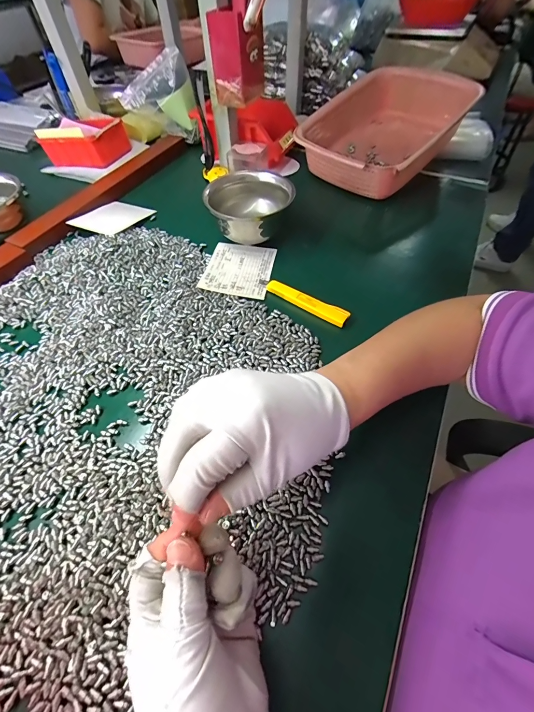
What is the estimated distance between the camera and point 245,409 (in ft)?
0.572

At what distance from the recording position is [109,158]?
1.906ft

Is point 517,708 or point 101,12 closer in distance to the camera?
point 517,708

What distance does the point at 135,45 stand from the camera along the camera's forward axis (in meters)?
0.926

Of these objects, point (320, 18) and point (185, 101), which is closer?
point (185, 101)

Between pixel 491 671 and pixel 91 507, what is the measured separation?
11.52 inches

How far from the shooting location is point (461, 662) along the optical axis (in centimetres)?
19.0

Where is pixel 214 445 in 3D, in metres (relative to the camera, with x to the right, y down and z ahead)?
(-0.028, 0.047, 0.166)

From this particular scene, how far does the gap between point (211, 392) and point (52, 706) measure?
224mm

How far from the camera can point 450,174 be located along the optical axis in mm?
584

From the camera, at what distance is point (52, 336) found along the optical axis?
1.227 feet

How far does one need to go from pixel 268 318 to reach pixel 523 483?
0.277 metres

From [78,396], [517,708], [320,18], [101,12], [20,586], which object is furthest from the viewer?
[320,18]

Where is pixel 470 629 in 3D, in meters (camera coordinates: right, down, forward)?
(0.127, 0.171, 0.197)

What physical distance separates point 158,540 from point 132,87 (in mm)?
756

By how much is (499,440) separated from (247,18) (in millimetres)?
647

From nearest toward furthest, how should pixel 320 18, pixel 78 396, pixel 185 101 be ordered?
pixel 78 396 < pixel 185 101 < pixel 320 18

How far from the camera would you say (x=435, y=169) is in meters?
0.590

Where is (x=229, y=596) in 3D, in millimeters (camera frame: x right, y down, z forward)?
(-21, 132, 173)

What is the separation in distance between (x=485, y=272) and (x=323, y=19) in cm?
132.3

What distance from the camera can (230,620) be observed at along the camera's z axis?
16.7cm

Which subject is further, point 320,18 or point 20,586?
point 320,18

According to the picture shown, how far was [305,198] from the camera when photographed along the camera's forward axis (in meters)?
0.612
